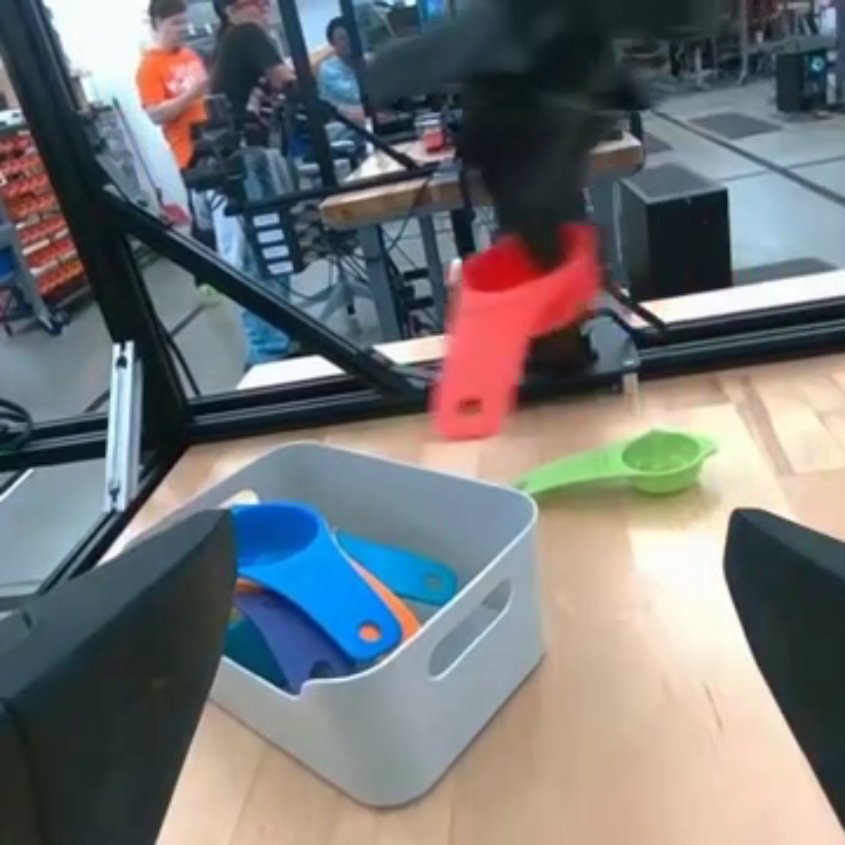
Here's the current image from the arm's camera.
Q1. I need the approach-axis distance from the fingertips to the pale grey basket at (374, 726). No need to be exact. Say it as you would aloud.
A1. fourteen centimetres

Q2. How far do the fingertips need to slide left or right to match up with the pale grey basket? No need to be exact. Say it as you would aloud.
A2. left by three centimetres

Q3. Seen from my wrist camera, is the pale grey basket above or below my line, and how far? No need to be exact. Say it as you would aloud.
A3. down by sixteen centimetres

